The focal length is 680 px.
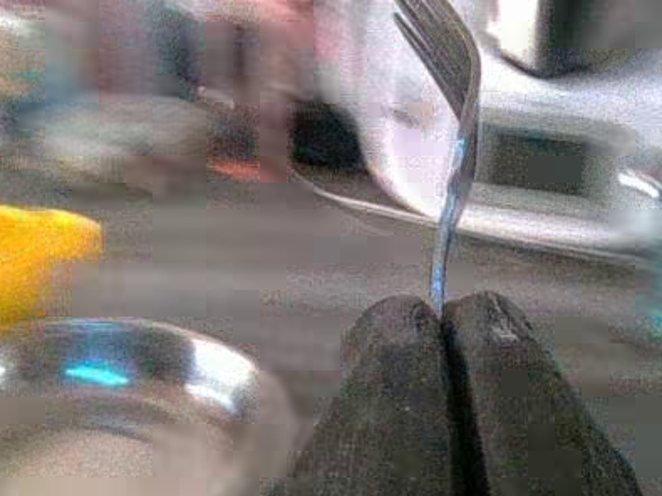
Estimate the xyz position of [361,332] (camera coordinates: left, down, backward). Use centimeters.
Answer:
(-0.4, 1.1, -8.8)

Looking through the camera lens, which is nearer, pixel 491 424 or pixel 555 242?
pixel 491 424

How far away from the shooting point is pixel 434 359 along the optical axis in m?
0.076

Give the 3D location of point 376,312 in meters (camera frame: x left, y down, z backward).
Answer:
(-0.006, 0.009, -0.092)

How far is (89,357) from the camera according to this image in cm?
31.5

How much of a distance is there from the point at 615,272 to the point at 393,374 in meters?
0.465

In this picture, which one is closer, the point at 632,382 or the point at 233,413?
the point at 233,413

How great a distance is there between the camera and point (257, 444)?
25.3 cm

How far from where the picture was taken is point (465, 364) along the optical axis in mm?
76

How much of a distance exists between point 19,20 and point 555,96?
1.546 ft

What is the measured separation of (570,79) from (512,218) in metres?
0.130

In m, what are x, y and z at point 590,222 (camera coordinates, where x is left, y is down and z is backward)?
(-0.193, -0.019, -0.490)

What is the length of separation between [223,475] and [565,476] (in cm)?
21.4

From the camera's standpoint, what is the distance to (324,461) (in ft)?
0.210

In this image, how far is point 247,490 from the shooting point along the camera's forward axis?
23.3 centimetres

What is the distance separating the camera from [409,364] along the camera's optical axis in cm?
7.3

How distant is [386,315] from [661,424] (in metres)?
0.285

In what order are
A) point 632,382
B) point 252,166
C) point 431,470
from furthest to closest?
point 252,166 > point 632,382 > point 431,470

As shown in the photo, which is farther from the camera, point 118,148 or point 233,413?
point 118,148

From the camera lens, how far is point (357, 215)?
0.572m

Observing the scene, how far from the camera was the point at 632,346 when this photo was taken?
0.385m

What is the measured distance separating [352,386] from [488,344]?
17mm

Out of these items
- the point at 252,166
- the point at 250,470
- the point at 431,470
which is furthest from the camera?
the point at 252,166
